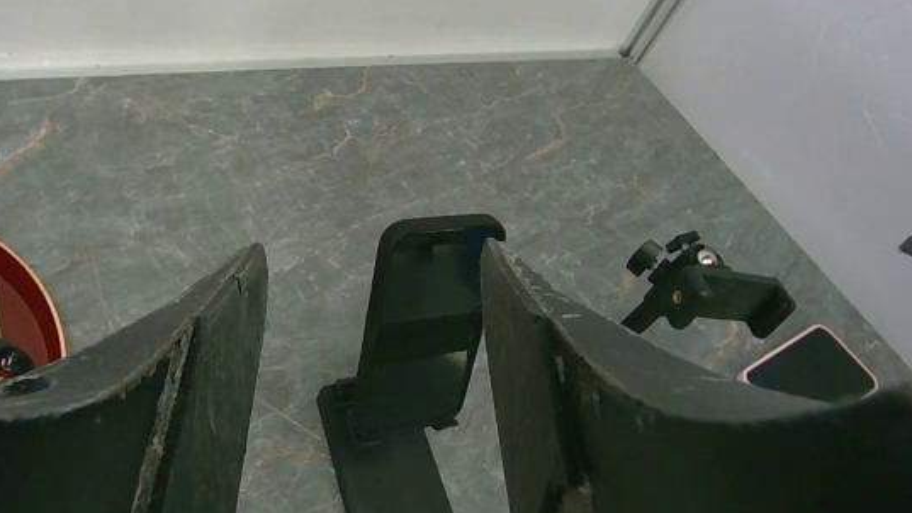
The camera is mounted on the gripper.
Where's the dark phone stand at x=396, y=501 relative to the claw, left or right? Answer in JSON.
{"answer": "right"}
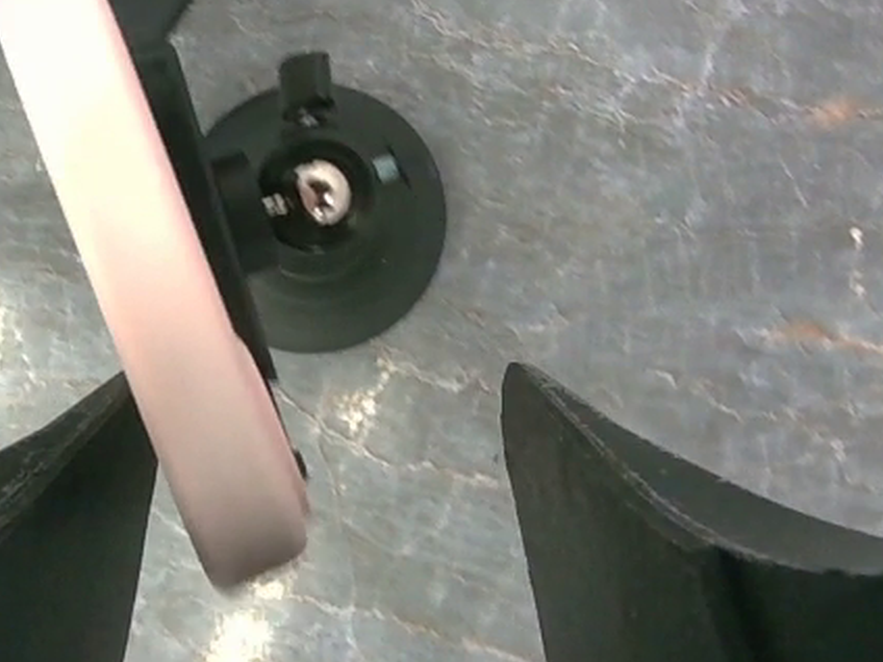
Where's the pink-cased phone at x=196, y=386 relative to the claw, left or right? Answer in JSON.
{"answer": "left"}
